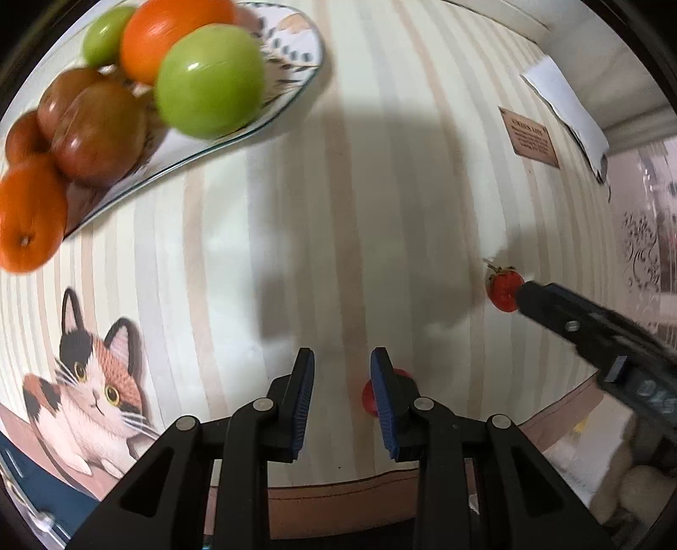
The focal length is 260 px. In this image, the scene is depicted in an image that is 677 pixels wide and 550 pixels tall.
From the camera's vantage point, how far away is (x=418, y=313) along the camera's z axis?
0.16 meters

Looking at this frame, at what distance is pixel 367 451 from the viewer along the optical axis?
15.5 centimetres

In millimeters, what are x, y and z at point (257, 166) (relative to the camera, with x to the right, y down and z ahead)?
(-49, -72, 138)

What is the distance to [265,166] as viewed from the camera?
5.47 inches

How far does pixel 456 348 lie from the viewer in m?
0.16

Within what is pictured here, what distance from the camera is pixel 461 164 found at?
159 millimetres

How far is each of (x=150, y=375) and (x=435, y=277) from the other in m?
0.20

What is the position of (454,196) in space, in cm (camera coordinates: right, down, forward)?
(7.8, -6.2, 15.8)

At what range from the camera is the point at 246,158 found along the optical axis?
0.449 ft

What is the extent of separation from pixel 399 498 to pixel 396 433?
0.551 ft

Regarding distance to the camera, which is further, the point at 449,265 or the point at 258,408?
the point at 449,265

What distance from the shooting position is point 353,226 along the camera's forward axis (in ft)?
0.49

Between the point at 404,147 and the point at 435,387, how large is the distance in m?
0.16

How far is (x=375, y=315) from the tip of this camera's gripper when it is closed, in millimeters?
35

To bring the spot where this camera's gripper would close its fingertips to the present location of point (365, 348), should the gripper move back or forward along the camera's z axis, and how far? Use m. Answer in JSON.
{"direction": "forward", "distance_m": 0.022}

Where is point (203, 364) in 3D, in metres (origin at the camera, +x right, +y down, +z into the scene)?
(-0.083, 0.047, 0.138)

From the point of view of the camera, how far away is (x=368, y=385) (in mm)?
153

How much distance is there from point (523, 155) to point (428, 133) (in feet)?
0.35

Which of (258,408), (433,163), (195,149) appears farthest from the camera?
(433,163)

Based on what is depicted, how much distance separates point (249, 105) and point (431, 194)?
122 mm

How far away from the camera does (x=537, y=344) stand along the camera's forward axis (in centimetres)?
17.7

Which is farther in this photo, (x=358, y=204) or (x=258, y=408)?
(x=358, y=204)

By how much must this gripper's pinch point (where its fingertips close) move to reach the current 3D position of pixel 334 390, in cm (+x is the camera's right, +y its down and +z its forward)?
(-0.3, 2.9, 2.0)

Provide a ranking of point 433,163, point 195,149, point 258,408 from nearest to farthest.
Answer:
1. point 258,408
2. point 195,149
3. point 433,163

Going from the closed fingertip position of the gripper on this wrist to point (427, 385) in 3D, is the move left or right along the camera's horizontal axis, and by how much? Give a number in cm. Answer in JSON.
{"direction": "right", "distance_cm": 5.9}

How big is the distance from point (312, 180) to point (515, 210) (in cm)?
16.0

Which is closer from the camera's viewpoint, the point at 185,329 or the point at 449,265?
the point at 185,329
